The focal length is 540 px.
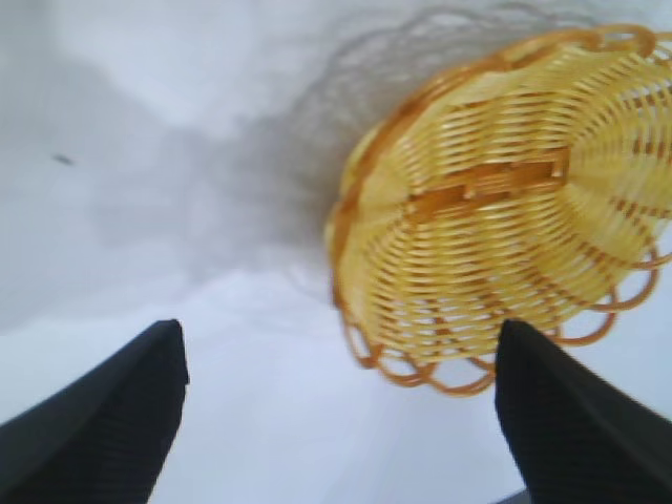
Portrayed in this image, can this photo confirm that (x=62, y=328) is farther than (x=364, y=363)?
No

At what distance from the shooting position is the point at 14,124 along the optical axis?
0.156m

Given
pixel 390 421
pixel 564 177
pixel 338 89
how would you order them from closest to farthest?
pixel 338 89 → pixel 564 177 → pixel 390 421

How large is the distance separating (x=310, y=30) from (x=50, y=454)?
0.488 feet

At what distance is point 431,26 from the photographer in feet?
0.639

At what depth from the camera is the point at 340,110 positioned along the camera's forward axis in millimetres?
195

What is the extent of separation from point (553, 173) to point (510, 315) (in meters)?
0.061

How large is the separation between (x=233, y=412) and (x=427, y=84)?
15.4 cm

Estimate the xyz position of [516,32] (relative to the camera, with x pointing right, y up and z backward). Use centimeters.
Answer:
(6.6, 7.9, -20.8)

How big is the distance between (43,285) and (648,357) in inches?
14.03

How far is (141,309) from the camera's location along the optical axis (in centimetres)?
19.5

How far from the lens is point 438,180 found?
0.675 feet

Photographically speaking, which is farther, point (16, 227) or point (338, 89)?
point (338, 89)

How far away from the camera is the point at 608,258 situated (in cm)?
23.4

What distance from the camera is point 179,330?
0.378 feet

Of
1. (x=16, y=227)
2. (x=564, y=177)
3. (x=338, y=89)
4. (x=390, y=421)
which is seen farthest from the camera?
(x=390, y=421)

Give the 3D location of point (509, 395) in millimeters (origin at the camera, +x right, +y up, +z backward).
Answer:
(37, -35, -121)

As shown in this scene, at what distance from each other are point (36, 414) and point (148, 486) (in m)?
0.032

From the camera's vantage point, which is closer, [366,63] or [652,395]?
[366,63]

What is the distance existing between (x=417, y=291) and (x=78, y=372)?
5.09 inches

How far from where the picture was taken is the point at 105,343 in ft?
0.638

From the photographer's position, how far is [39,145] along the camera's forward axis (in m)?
0.160

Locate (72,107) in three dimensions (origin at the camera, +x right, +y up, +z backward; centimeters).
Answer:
(-7.9, 3.8, -16.0)
